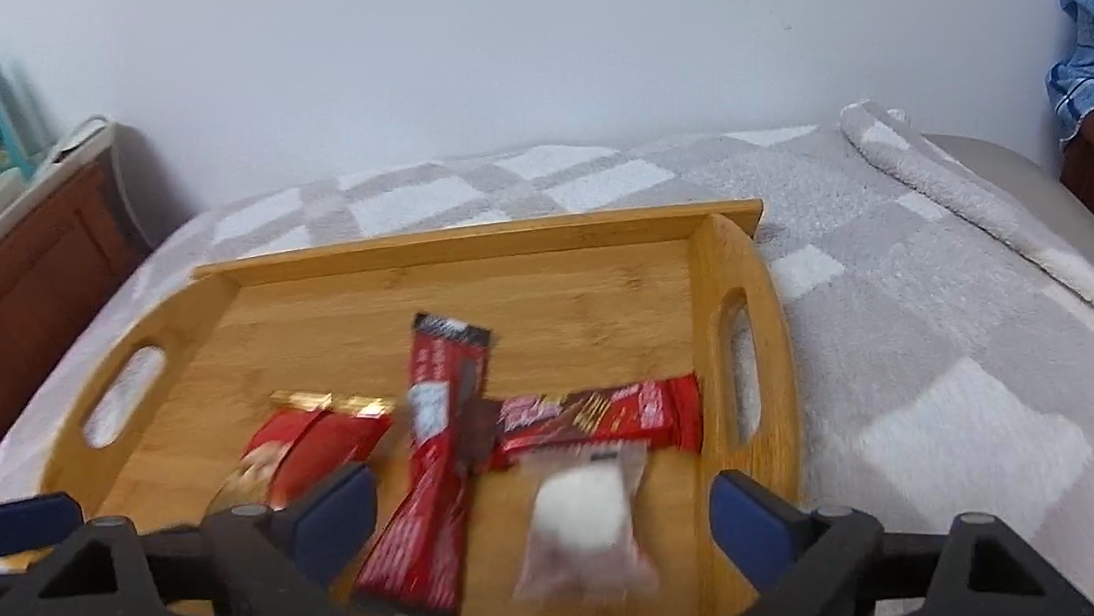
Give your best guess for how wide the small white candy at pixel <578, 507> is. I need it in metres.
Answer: 0.033
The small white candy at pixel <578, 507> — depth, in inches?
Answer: 8.3
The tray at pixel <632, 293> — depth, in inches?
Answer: 12.7
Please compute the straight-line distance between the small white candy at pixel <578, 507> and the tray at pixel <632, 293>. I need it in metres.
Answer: 0.139
